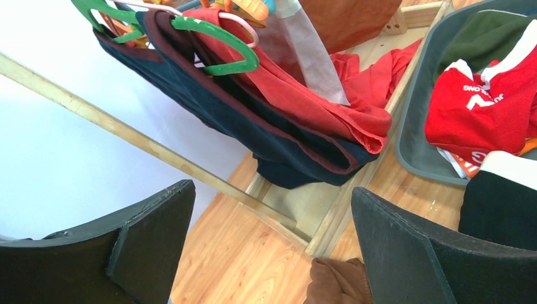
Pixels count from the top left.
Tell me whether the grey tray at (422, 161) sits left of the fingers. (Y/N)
N
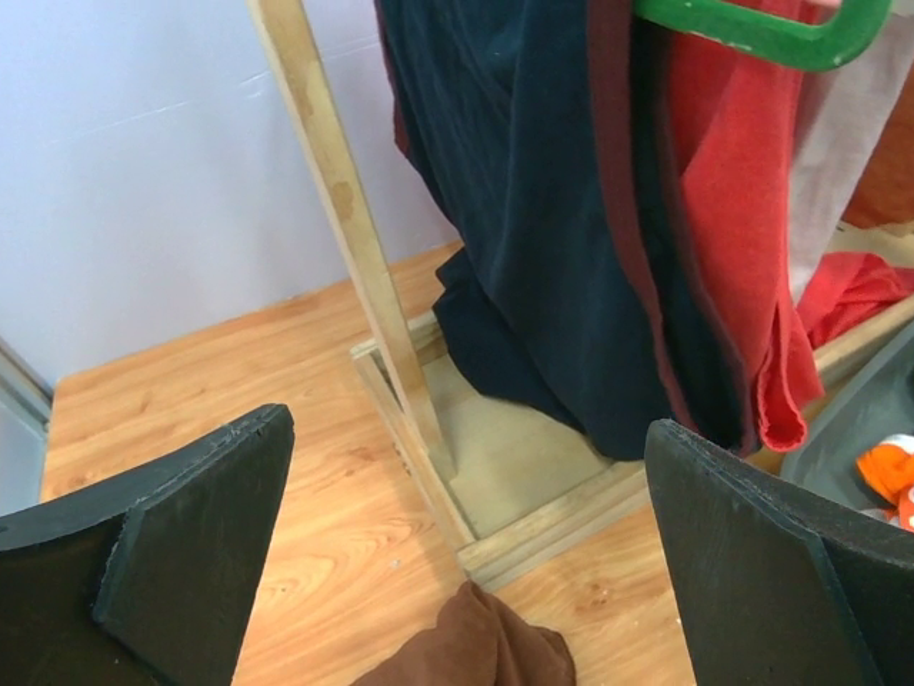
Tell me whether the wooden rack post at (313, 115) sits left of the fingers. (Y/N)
Y
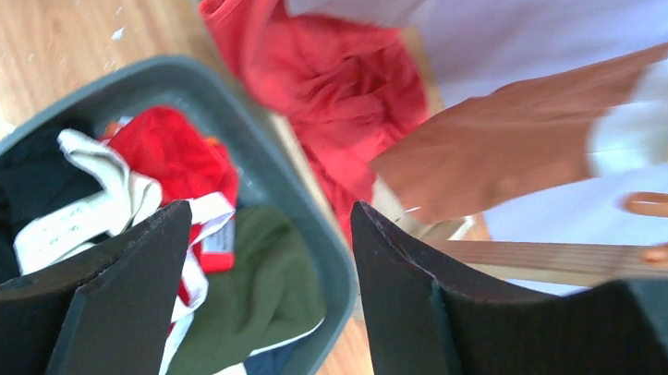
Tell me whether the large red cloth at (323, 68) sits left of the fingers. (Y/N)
N
